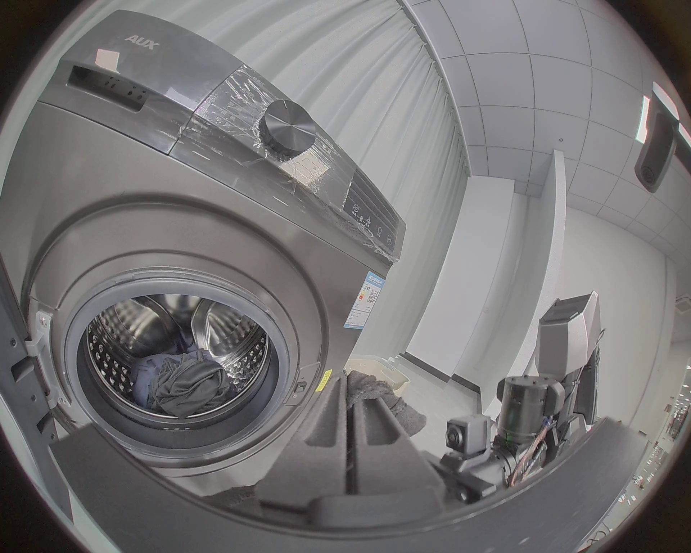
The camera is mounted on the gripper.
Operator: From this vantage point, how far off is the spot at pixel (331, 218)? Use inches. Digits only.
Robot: 9.1
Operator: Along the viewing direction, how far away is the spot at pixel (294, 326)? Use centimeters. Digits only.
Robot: 26.1
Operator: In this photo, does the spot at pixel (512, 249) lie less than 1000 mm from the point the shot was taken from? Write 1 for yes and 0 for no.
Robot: 0
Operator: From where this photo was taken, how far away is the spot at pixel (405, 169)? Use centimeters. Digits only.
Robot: 113.6
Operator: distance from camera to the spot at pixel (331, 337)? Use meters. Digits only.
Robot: 0.314
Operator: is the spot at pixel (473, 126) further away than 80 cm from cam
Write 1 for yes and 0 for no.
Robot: 1
